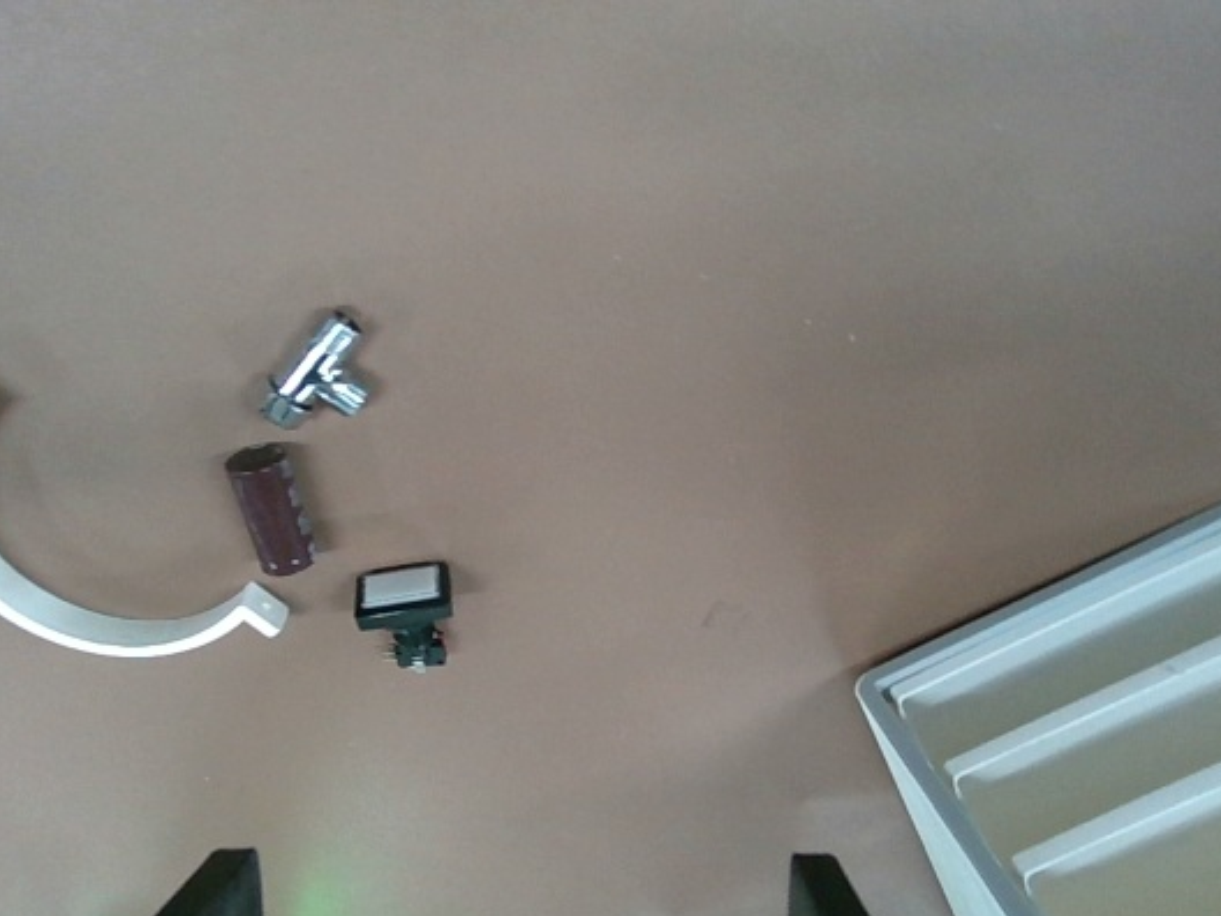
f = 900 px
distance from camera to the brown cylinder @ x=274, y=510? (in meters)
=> 0.435 meters
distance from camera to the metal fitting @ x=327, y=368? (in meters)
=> 0.407 meters
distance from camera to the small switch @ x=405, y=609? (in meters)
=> 0.467 meters
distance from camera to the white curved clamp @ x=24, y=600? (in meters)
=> 0.458 meters
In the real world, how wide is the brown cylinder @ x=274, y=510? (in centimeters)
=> 2.9 centimeters
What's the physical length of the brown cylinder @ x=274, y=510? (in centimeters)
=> 6.6 centimeters
